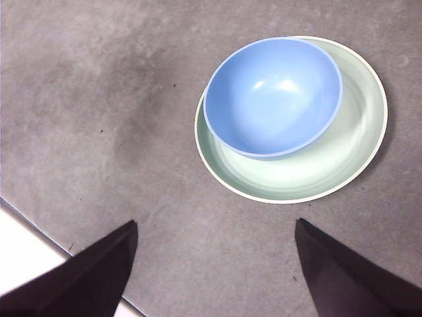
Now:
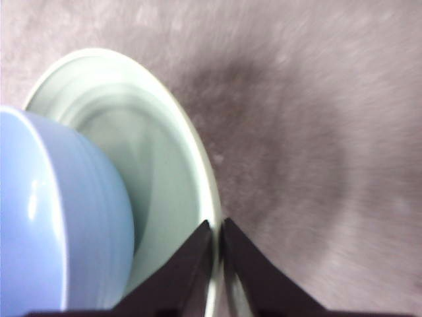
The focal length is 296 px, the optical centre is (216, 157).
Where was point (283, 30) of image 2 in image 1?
[274, 12]
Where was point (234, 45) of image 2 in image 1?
[245, 13]
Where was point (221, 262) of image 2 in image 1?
on the gripper
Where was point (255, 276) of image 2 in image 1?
on the gripper
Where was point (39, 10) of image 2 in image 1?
out of view
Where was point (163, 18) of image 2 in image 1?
out of view
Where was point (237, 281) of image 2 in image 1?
on the gripper
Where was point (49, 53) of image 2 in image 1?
out of view
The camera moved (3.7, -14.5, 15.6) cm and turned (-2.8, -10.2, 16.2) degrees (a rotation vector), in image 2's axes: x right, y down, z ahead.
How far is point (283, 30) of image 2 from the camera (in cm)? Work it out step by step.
Same point in image 1: (274, 12)
Lens distortion: small
Without the rotation = (274, 12) rotated by (2.8, 10.2, -16.2) degrees = (284, -32)
Parallax in y = -32 - 30 = -62 px
Pixels from centre = -32 - 157 = -189 px
Depth = (focal length × move down - pixels from centre × move ahead) / parallax = (296 × (-14.5) - (-189) × 15.6) / (-62) = (-4292 - (-2948.4)) / (-62) = -1343.6 / (-62) = 21.7 cm
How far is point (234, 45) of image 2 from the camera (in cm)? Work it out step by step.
Same point in image 1: (245, 13)
Lens distortion: small
Without the rotation = (245, 13) rotated by (2.8, 10.2, -16.2) degrees = (254, -19)
Parallax in y = -19 - 45 = -64 px
Pixels from centre = -19 - 157 = -176 px
Depth = (focal length × move down - pixels from centre × move ahead) / parallax = (296 × (-14.5) - (-176) × 15.6) / (-64) = (-4292 - (-2745.6)) / (-64) = -1546.4 / (-64) = 24.2 cm
